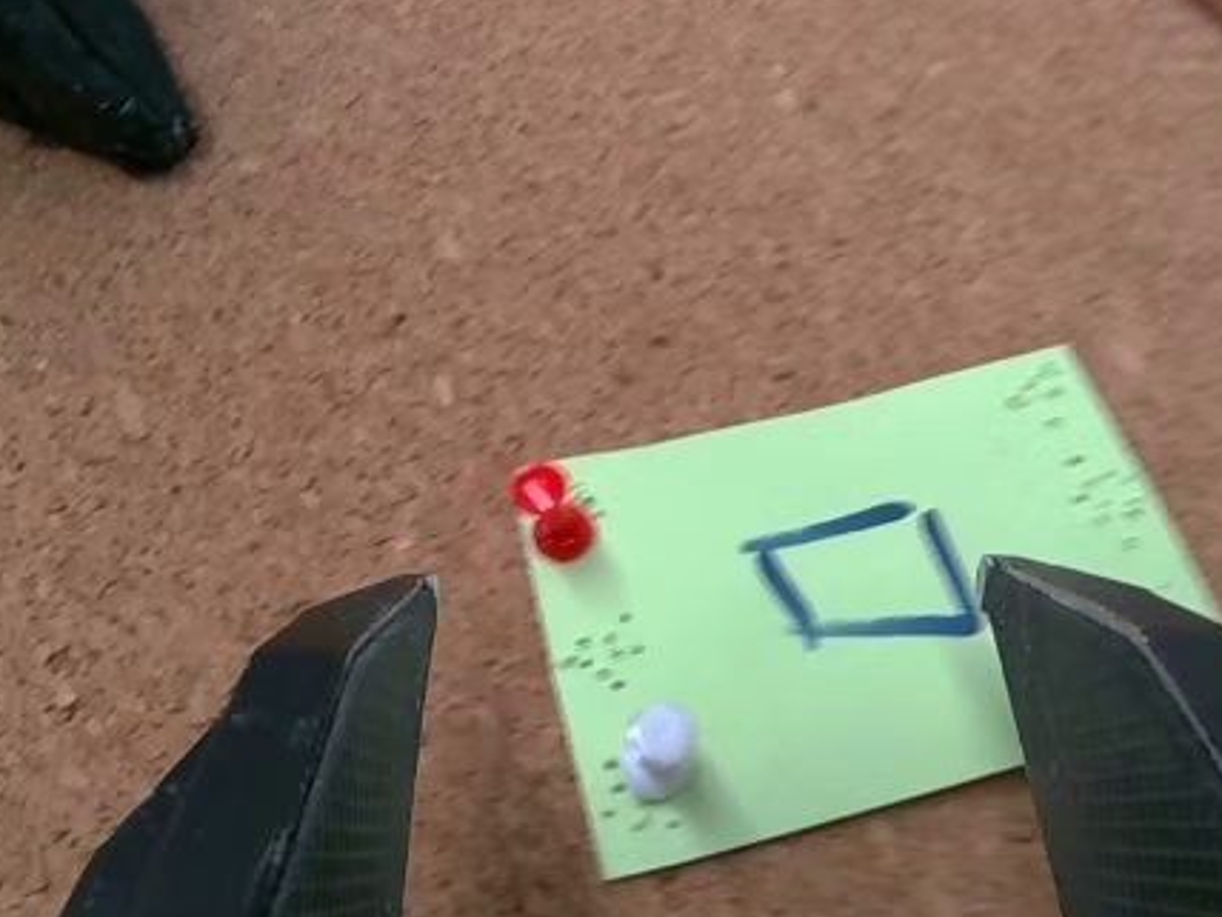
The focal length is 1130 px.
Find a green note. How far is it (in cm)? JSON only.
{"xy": [832, 715], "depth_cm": 12.7}
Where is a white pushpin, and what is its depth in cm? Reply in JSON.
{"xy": [660, 735], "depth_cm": 12.2}
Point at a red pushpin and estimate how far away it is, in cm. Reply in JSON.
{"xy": [566, 527], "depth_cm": 13.7}
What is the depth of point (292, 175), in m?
0.170
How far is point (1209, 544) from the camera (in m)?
0.140
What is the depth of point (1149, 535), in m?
0.140
